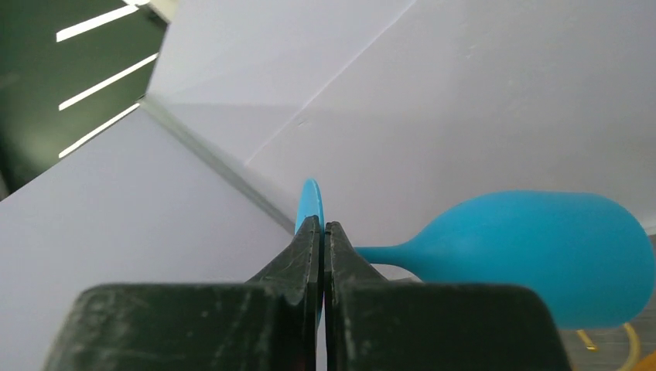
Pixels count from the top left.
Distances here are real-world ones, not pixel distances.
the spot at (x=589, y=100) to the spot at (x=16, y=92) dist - 101.5 inches
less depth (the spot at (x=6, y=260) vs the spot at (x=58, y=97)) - The spot at (x=6, y=260)
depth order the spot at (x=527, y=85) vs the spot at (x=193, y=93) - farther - The spot at (x=193, y=93)
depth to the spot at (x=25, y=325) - 26.2 inches
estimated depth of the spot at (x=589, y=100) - 20.4 inches
